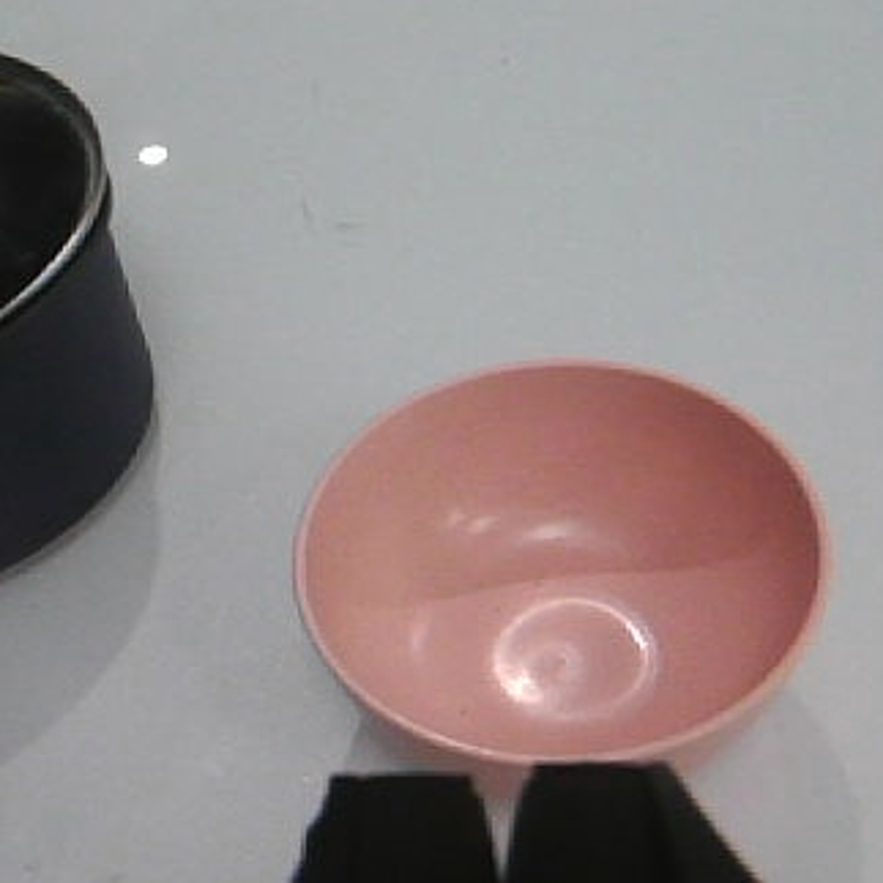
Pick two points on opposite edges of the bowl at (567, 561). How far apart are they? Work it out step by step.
Real size ≈ 13.9 cm
Edges: (296, 563), (829, 563)
Size in pixels = 829 − 296 = 533 px
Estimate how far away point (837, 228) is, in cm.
52.6
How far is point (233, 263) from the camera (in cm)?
54.0
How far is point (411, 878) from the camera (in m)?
0.093
